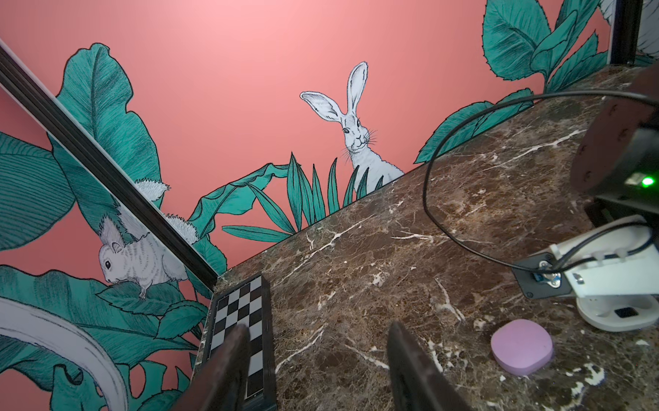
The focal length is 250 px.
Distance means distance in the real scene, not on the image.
distance the point at (542, 324) to the point at (338, 94):
51.2 centimeters
the point at (542, 324) depth:
31.8 centimeters
the point at (400, 191) camera depth:
61.7 centimeters
the point at (284, 265) camera depth:
60.6 centimeters
